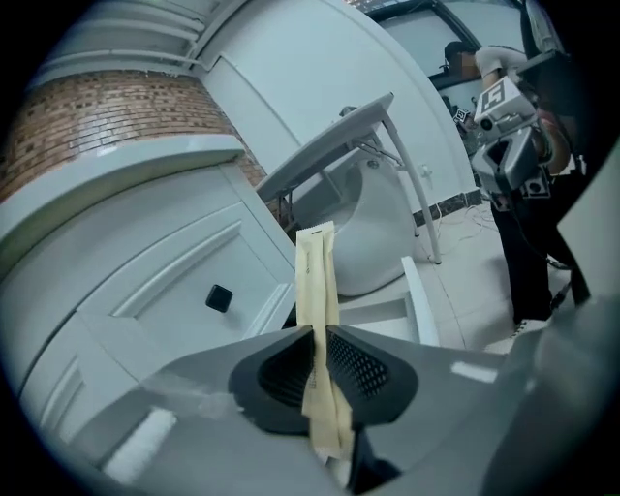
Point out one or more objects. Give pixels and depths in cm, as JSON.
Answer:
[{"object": "packet", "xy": [314, 276], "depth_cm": 10.8}]

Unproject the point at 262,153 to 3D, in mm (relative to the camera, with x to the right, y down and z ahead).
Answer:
(-417, -798, 1046)

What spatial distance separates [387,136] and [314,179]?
62.9 centimetres

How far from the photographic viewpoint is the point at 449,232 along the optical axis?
0.716m

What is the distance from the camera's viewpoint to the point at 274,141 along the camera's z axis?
0.988m

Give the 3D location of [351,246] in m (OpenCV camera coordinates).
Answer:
(0.168, -0.015, 0.625)

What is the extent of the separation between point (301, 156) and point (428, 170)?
0.925 metres

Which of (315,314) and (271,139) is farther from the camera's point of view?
(271,139)

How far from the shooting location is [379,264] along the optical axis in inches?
25.98

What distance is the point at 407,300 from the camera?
222 millimetres

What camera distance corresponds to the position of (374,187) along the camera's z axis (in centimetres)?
55.5

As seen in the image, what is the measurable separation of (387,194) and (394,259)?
0.308 meters

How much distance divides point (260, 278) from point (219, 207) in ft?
0.410

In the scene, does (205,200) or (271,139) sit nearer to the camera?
(205,200)

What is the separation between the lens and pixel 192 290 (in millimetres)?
134

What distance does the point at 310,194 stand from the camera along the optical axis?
1163mm

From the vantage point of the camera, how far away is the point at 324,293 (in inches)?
4.05

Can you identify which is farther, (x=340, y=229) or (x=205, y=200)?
(x=340, y=229)
